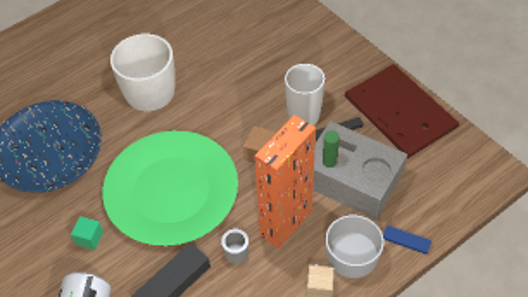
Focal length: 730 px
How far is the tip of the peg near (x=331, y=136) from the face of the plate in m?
0.06
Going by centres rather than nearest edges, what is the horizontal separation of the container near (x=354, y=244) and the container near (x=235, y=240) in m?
0.16
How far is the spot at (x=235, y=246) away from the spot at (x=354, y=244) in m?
0.17
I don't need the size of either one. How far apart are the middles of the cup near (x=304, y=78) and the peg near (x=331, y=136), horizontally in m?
0.13
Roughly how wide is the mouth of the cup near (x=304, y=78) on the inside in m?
0.05
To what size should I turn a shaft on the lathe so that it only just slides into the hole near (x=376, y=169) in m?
0.04
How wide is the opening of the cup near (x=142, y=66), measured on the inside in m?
0.09
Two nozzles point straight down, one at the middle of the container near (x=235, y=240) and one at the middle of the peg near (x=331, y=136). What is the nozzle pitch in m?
0.18
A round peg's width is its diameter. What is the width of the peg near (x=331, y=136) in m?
0.02
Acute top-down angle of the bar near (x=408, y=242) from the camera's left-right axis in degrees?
23
